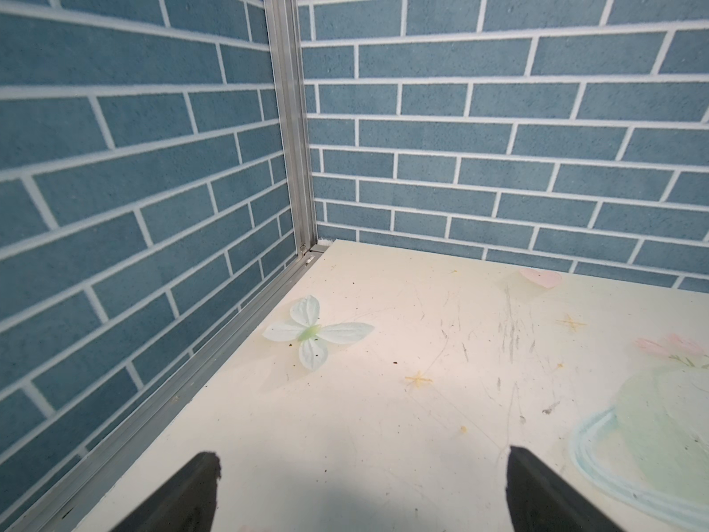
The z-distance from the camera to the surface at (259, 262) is 46.5 cm.
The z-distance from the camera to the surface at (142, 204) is 28.4 cm.
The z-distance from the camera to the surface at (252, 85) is 40.0 cm.
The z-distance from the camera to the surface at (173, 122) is 30.3 cm.
